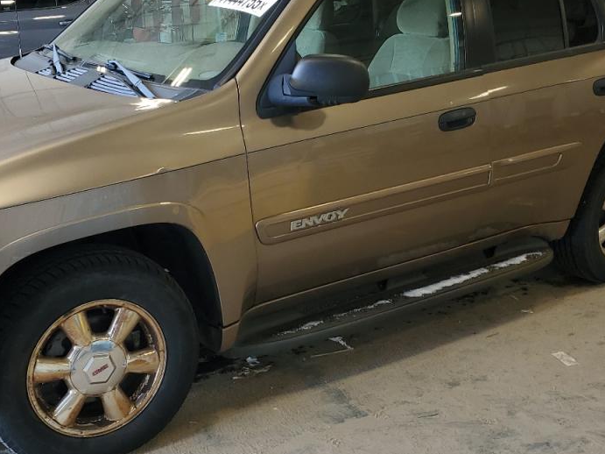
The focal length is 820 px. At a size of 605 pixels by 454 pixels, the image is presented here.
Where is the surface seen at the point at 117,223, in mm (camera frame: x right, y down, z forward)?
(-585, -12, 2559)

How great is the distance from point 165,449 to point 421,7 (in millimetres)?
2008

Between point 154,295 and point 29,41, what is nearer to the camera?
point 154,295

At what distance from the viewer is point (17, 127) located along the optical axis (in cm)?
262

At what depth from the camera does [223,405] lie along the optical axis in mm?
3228

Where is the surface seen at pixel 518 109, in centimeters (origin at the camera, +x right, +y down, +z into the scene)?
(90, -49, 356)

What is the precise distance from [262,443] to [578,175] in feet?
6.54

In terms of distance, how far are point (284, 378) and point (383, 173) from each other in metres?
0.96

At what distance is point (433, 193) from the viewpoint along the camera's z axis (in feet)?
11.1

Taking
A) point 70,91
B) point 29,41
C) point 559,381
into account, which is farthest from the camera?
point 29,41

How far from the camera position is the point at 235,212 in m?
2.81

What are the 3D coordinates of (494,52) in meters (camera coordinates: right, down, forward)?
(0.79, -0.73, 3.50)

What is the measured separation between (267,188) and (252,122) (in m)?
0.24

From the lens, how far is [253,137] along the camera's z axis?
2.82m

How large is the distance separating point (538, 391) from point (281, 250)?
4.09 feet

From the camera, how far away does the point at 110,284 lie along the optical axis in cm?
260

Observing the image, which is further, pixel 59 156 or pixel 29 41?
pixel 29 41

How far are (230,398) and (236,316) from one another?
0.48m

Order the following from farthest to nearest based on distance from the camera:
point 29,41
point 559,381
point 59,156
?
1. point 29,41
2. point 559,381
3. point 59,156

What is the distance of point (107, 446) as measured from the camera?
277 cm

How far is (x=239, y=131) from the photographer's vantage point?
2.79m

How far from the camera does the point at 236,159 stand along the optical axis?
2.78m

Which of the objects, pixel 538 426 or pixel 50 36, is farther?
pixel 50 36
